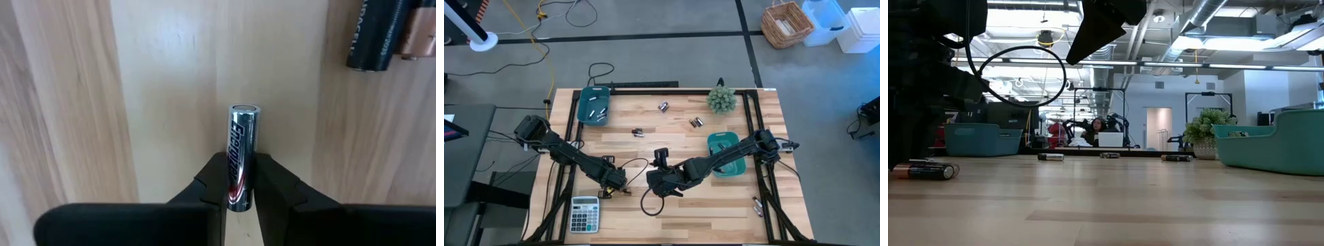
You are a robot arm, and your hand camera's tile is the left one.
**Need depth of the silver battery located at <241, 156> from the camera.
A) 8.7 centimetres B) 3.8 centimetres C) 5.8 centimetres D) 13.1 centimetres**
A)

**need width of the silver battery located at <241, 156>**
1.1 centimetres

